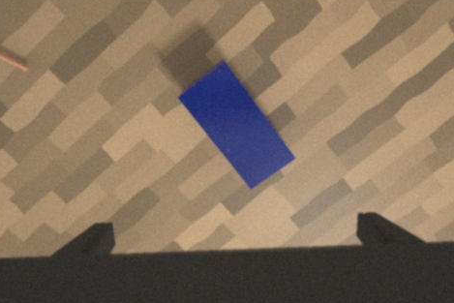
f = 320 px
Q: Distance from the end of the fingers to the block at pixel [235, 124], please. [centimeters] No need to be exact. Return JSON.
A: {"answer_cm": 11}
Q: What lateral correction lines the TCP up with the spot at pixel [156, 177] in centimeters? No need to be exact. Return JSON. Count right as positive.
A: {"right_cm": -6}
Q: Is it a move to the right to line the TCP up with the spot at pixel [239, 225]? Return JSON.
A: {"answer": true}
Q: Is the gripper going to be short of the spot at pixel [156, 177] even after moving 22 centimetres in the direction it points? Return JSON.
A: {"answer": false}
